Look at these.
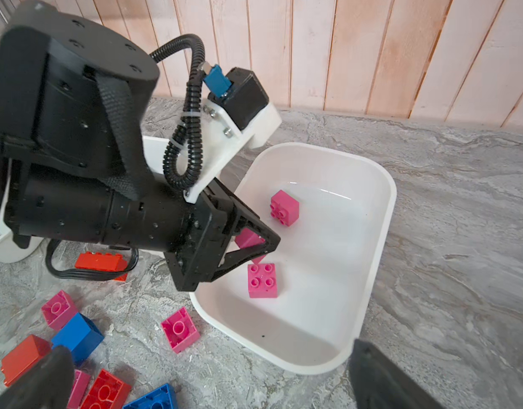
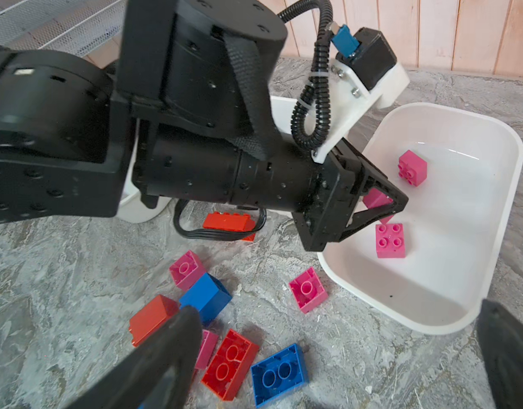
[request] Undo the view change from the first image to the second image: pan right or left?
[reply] right
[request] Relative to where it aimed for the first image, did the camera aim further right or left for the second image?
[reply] left
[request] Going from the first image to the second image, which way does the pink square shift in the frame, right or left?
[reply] right
